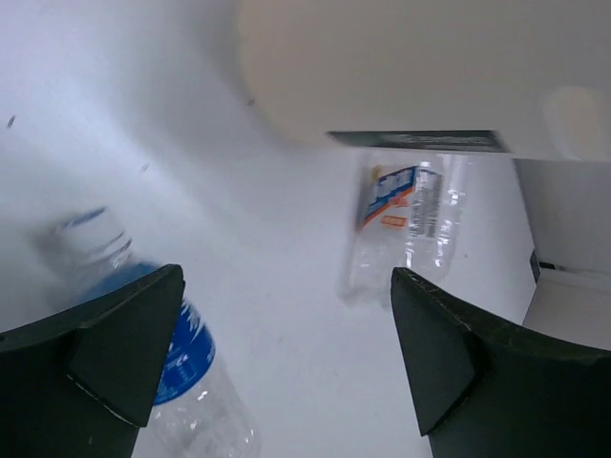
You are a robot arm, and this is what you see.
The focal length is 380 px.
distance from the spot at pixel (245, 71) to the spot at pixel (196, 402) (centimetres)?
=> approximately 26.5 centimetres
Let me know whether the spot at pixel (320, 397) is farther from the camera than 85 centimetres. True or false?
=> false
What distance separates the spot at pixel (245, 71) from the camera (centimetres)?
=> approximately 28.5 centimetres
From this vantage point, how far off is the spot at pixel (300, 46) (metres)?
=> approximately 0.229 metres
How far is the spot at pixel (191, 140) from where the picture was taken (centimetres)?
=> approximately 26.8 centimetres
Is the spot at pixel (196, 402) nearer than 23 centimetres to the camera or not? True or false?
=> false
